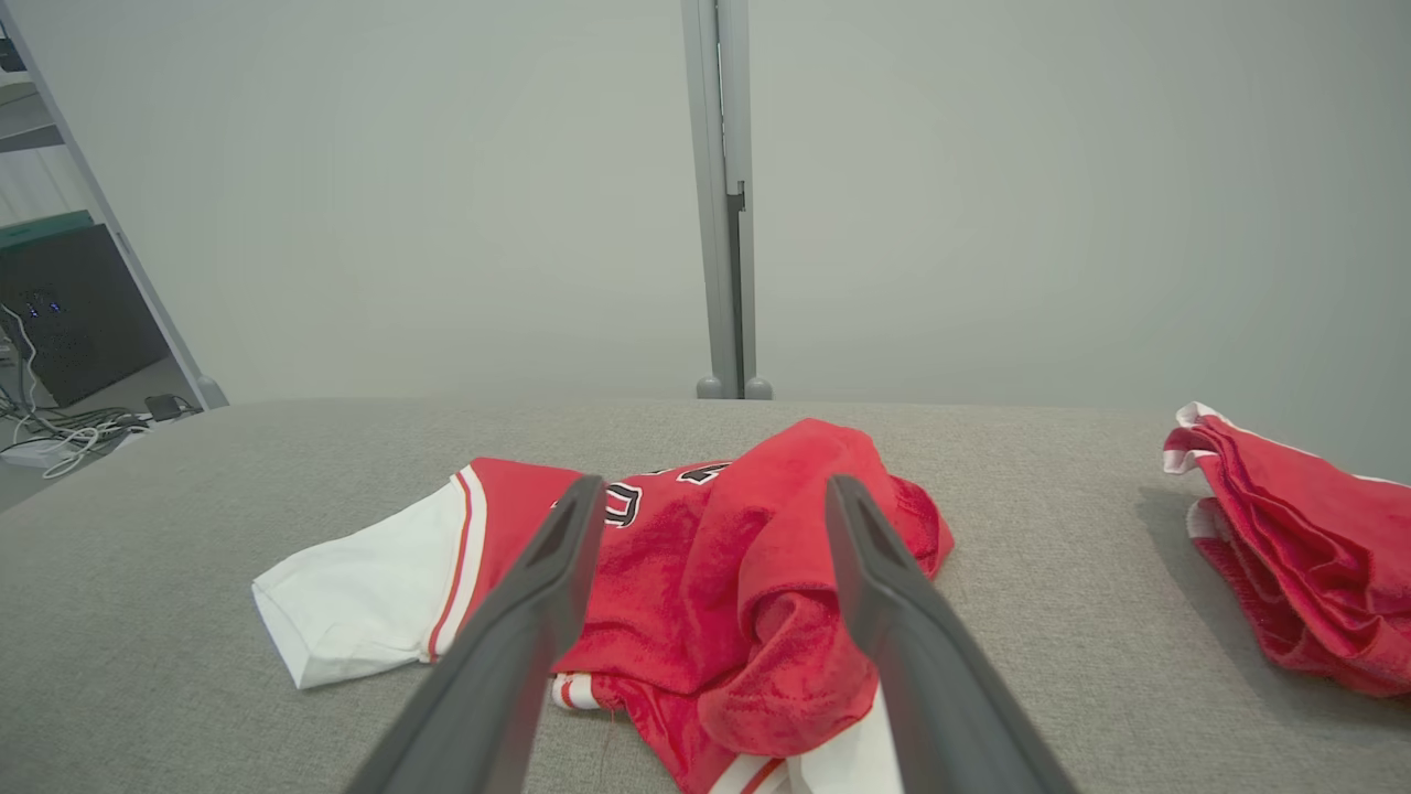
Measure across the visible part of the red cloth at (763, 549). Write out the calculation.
Physical size ~ 15.5 cm
Edges: (659, 756), (828, 423)
Size in pixels = sqrt((828 - 659)**2 + (756 - 423)**2) = 373 px
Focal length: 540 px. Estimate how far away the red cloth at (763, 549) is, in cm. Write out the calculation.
Distance = focal length * physical size / size in pixels = 540 * 15.5 / 373 = 22.4 cm
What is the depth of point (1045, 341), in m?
0.686
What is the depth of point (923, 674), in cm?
6.8
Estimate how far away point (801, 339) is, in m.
0.754
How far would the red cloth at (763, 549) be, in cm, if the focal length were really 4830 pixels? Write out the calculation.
Distance = focal length * physical size / size in pixels = 4830 * 15.5 / 373 = 200.7 cm
